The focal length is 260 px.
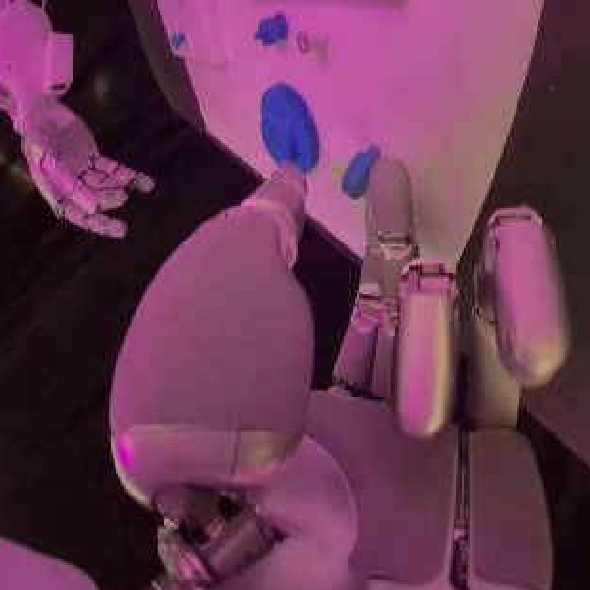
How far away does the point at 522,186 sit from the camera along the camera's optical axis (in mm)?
73

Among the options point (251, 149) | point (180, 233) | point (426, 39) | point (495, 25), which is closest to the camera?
point (495, 25)

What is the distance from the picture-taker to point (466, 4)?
0.165 ft

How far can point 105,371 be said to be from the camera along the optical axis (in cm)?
67.9

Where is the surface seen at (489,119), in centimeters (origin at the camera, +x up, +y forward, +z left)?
(5.2, 7.1, -7.5)

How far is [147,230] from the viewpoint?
880 mm

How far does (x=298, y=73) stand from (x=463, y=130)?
105 mm

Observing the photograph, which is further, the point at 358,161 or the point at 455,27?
the point at 358,161

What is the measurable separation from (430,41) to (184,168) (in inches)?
41.46

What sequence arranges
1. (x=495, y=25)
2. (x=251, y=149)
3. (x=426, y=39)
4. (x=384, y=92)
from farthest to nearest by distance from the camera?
(x=251, y=149)
(x=384, y=92)
(x=426, y=39)
(x=495, y=25)

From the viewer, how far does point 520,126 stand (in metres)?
0.06

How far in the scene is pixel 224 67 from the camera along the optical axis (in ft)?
0.65

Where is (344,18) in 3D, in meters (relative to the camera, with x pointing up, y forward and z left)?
(0.102, 0.088, -0.021)

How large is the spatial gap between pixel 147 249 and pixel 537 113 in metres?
1.00

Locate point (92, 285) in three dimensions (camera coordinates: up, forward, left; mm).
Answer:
(0, 830, 777)

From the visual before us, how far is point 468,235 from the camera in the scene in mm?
113

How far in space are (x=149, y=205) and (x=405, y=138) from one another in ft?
3.54

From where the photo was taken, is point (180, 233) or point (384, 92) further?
point (180, 233)

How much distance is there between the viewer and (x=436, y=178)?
0.358 feet

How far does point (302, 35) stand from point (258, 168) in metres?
0.18

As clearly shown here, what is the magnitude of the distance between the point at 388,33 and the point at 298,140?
0.305 feet

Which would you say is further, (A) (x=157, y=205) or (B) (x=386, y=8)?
(A) (x=157, y=205)

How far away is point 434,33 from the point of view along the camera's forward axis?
0.07 metres
